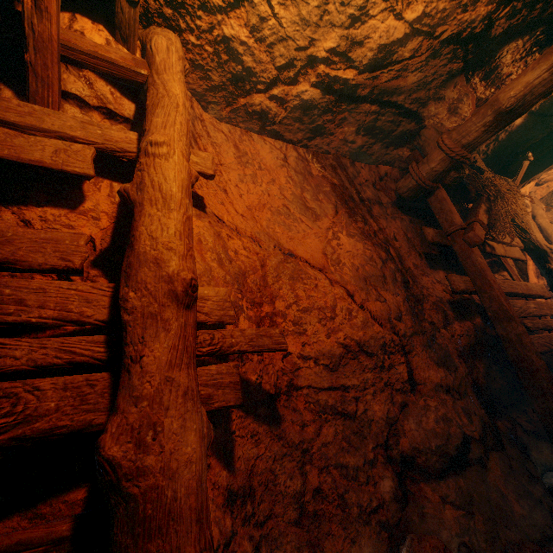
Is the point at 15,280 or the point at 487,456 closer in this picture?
the point at 15,280

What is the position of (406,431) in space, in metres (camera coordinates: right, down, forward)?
(1.24, 1.47, 2.63)

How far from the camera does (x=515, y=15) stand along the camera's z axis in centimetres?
276

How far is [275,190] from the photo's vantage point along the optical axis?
3449mm

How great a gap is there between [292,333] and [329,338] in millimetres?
374

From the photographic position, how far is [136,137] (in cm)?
211

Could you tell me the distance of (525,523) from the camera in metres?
2.31

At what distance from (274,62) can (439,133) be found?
2.55 meters

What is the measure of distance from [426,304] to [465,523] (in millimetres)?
2144

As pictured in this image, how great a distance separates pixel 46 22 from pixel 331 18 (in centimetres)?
231

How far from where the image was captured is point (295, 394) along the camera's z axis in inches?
90.9

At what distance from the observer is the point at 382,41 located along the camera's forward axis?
281 centimetres

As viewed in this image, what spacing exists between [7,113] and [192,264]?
5.08 ft

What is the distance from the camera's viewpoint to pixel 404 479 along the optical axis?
2.38m

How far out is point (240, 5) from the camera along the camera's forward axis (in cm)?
247

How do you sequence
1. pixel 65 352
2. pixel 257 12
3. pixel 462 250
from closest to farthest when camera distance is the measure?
pixel 65 352, pixel 257 12, pixel 462 250

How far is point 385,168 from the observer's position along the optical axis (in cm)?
462

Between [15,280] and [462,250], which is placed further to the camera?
[462,250]

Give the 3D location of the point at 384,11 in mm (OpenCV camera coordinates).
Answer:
(1007, -2479, 2588)

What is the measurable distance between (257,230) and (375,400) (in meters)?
2.08

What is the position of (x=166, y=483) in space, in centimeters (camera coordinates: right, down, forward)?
(-42, 78, 104)

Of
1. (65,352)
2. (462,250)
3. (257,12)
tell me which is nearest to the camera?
(65,352)

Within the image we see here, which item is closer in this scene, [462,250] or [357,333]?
[357,333]
